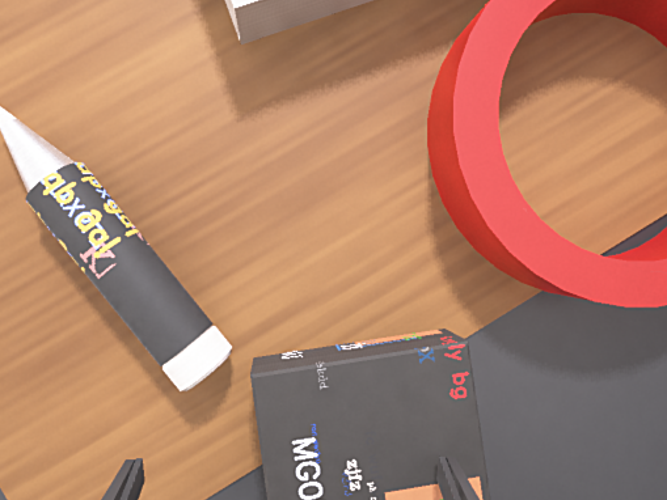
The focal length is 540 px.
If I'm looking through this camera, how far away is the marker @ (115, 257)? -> ~0.137 m
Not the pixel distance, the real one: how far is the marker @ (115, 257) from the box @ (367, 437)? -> ~0.080 m
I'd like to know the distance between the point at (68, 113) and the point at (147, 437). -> ~0.097 m
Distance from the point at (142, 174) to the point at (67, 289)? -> ~0.040 m
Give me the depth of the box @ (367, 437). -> ~0.141 m
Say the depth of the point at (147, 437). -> ~0.156 m
